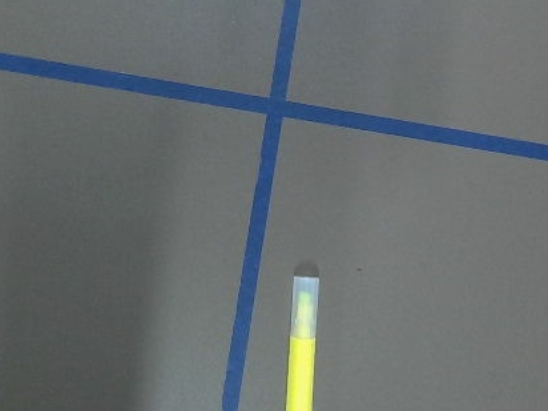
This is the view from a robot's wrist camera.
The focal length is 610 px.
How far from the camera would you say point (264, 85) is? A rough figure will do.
about 38 cm
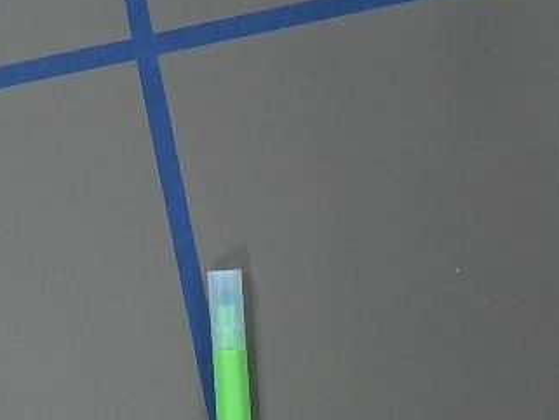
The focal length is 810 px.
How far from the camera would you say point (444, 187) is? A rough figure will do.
about 38 cm
